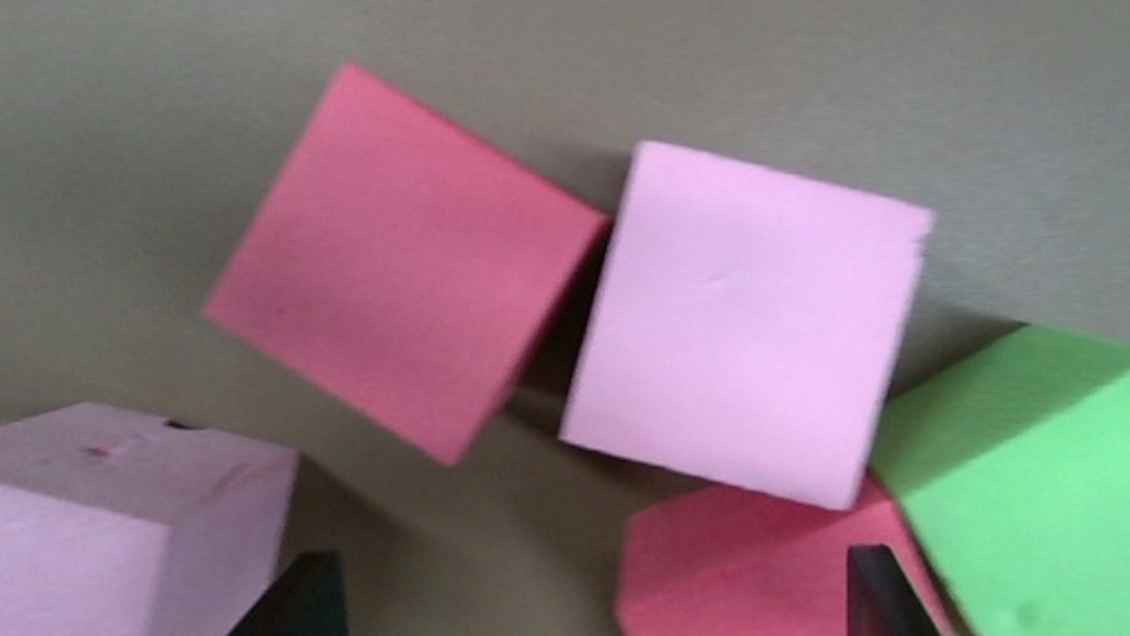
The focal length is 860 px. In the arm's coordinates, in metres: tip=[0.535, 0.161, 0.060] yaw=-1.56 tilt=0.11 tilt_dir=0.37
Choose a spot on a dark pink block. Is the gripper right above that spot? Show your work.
Dark pink block: at (771, 630)
Going straight down, the gripper lands at: (620, 467)
Gap right in the picture ≈ 0.034 m
Gap up in the picture ≈ -0.016 m
Picture right, in the arm's axes = (cos(yaw), sin(yaw)) = (cos(-1.56), sin(-1.56)) = (0.011, -1.000)
Picture up, in the arm's axes = (-sin(yaw), cos(yaw)) = (1.000, 0.011)
Move = gap right * picture right + gap up * picture up = 0.034 * (0.011, -1.000) + (-0.016) * (1.000, 0.011) = (-0.016, -0.034) m
Goal = tip + move = (0.535, 0.161) + (-0.016, -0.034) = (0.519, 0.127) m
Length of the move = sqrt((-0.016)^2 + (-0.034)^2) = 0.038 m
Lined up (within 0.02 m)? 0.038 >= 0.02, so no
